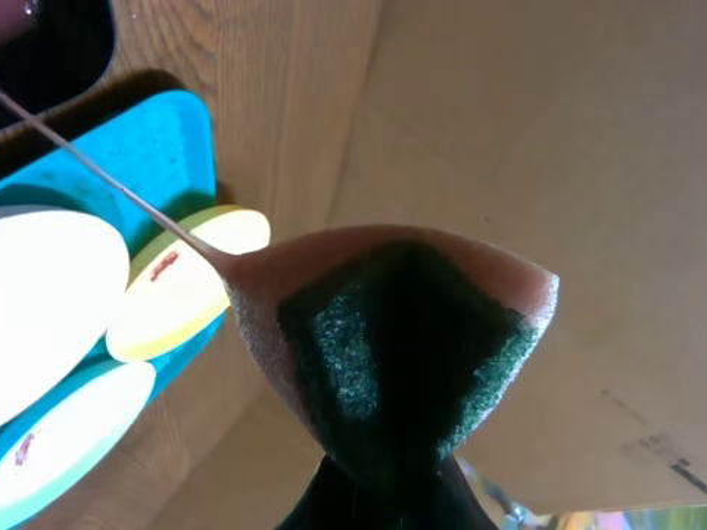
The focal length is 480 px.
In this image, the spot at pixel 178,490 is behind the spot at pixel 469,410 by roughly 101.5 cm.
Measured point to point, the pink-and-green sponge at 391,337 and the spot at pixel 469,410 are 1.5 cm apart.
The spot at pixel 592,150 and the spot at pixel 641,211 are 8.2 cm apart.
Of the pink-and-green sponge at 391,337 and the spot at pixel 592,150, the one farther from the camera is the spot at pixel 592,150.
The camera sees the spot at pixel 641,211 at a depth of 47.8 cm.
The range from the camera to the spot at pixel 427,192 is 64.7 cm.
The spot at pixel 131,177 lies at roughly 33.7 cm from the camera.
